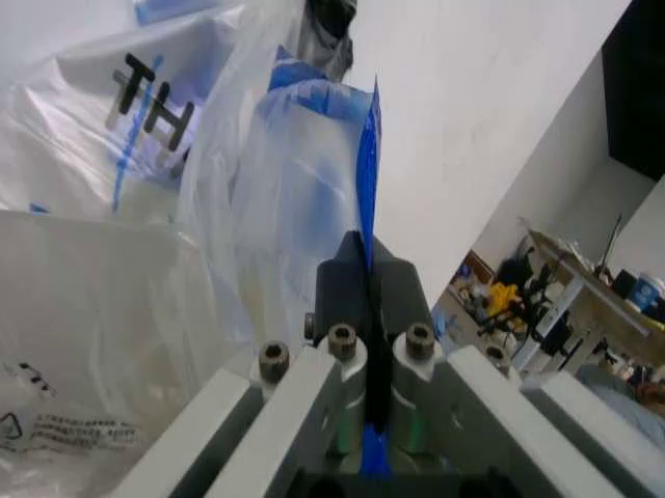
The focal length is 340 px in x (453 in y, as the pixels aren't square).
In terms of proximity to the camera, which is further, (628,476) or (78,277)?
(78,277)

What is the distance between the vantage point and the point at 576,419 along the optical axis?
0.065m

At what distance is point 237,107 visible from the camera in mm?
235

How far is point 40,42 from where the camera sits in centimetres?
19.9

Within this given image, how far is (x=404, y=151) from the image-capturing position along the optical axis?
423 millimetres

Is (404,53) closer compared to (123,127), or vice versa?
(123,127)

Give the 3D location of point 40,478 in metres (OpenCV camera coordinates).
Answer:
(-0.217, 0.127, 0.250)

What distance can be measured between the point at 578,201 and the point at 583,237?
370 millimetres

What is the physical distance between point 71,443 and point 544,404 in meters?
0.314

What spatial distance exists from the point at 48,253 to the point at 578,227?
5.247m

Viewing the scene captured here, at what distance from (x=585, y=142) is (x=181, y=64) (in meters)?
4.969

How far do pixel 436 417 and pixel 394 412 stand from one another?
1.3 centimetres

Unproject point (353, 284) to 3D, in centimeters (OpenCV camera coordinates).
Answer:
(0.8, 0.8, 10.7)

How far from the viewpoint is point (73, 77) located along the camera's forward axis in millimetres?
208

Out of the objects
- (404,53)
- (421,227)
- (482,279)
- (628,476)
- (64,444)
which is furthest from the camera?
(482,279)

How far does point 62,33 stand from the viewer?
203 millimetres

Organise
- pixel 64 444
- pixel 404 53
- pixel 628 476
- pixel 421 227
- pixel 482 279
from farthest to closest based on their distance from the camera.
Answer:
pixel 482 279 > pixel 421 227 > pixel 404 53 > pixel 64 444 > pixel 628 476

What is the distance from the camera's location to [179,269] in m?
0.243

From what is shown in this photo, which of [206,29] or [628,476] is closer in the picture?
[628,476]

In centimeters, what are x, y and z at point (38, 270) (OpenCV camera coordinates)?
(-18.3, 0.8, 20.8)

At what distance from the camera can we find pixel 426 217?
20.44 inches

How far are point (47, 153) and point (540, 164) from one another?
416.5cm

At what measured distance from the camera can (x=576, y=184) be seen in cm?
418.2
